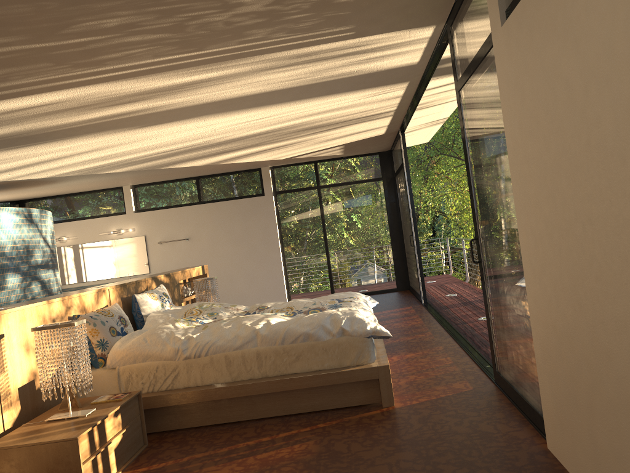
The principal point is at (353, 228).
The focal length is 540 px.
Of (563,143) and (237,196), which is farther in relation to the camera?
(237,196)

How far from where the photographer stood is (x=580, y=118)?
1.77m

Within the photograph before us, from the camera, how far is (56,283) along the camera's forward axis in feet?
16.7

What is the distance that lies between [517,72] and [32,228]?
433cm

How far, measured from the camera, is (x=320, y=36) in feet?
10.8

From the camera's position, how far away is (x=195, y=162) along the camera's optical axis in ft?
19.2

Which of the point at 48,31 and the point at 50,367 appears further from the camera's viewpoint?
the point at 50,367

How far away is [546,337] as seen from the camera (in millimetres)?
2413

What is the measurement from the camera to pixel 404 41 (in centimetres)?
385

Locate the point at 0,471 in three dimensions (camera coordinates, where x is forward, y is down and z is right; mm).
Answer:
(2618, 1169, -1697)

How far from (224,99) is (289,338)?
1.77m

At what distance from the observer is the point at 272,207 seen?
953cm

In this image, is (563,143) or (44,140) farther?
(44,140)

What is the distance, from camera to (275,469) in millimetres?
2776

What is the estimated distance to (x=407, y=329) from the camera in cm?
600

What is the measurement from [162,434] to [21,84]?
2270 millimetres

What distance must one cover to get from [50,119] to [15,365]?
146 centimetres

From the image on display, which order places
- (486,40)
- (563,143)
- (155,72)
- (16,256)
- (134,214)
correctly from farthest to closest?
1. (134,214)
2. (16,256)
3. (155,72)
4. (486,40)
5. (563,143)

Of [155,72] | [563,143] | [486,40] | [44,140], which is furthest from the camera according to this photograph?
[44,140]

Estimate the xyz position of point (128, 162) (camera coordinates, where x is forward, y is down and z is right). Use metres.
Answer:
(4.95, -0.60, -2.05)

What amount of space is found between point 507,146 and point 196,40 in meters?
1.67

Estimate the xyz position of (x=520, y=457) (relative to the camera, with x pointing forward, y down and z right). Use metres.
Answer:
(2.55, 1.07, 0.79)

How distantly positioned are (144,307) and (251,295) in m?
4.98
